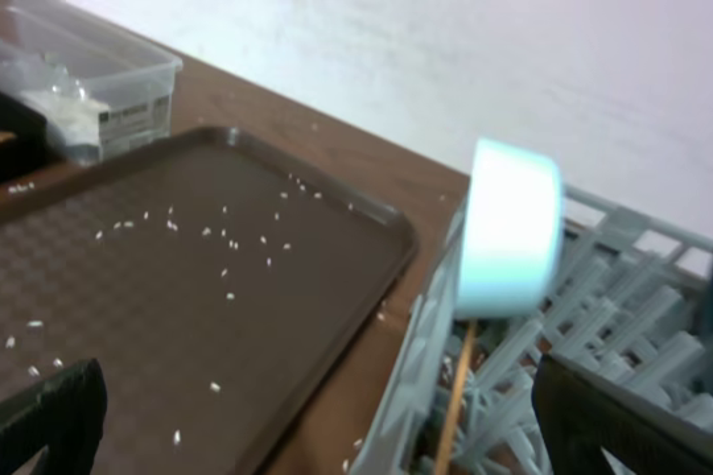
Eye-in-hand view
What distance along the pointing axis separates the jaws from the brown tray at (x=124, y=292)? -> 20.5 centimeters
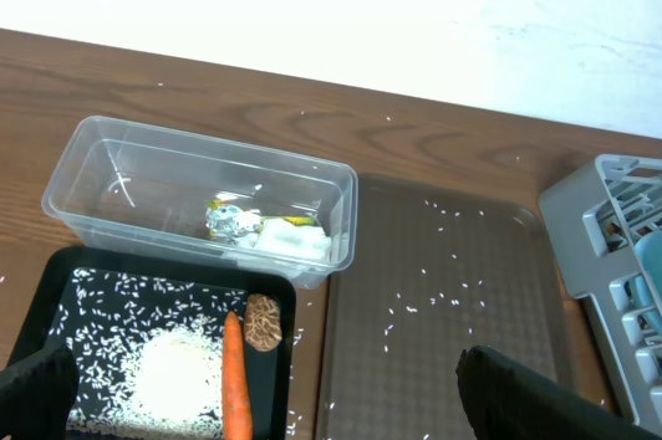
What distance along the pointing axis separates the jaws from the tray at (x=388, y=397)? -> 24.4 centimeters
